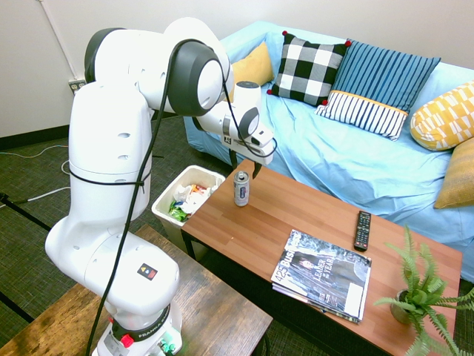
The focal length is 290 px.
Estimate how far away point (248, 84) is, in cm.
82.3
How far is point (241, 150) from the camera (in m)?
0.990
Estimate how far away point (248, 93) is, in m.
0.811
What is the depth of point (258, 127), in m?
0.911
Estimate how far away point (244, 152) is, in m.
0.986
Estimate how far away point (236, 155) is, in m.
1.054
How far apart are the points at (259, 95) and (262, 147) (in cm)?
16.0
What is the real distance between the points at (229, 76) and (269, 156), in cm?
40.8
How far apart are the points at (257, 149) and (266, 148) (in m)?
0.037
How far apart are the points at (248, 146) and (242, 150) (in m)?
0.035
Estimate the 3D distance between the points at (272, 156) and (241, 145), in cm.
11.0
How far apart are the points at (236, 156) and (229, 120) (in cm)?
27.9
